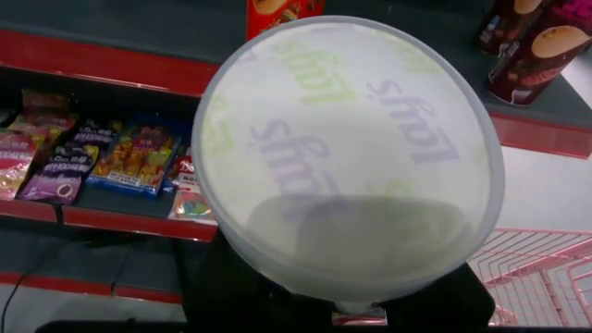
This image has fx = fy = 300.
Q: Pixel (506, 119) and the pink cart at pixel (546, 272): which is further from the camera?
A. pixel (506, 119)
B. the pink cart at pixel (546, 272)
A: B
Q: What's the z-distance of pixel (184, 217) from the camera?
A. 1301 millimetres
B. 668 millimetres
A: B
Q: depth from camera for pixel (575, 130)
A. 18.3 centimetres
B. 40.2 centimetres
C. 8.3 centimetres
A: B
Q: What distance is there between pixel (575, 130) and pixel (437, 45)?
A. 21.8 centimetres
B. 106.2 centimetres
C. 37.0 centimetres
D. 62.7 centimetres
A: A
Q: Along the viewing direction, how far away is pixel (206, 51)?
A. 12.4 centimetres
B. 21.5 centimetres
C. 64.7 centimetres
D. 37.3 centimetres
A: D
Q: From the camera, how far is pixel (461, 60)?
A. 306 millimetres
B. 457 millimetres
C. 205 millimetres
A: B
